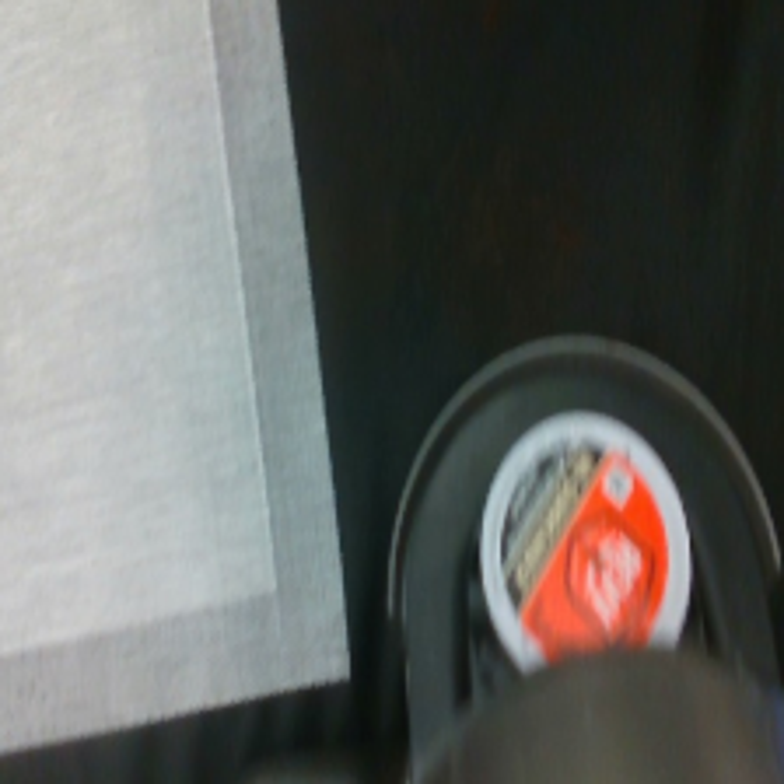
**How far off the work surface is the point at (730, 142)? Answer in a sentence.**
The point at (730, 142) is 0 millimeters above the work surface.

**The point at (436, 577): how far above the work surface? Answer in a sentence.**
Measured up from the work surface, the point at (436, 577) is at 21 millimeters.

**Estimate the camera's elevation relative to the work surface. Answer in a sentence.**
The lens's height over the work surface is 508 millimeters.

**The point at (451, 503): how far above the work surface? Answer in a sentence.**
Measured up from the work surface, the point at (451, 503) is at 18 millimeters.

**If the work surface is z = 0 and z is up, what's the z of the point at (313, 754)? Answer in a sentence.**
Measured up from the work surface, the point at (313, 754) is at 20 millimeters.

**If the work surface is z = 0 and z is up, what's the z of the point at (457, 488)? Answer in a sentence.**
Relative to the work surface, the height of the point at (457, 488) is 18 millimeters.

